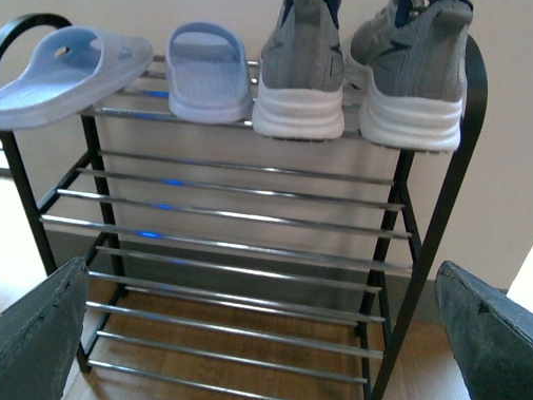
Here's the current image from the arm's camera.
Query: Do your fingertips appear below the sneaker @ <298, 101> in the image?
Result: yes
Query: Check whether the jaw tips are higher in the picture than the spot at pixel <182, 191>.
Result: no
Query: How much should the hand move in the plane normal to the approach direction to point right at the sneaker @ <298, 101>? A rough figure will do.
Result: right 5 centimetres, down 4 centimetres
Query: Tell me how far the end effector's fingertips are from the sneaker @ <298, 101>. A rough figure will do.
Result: 24 centimetres
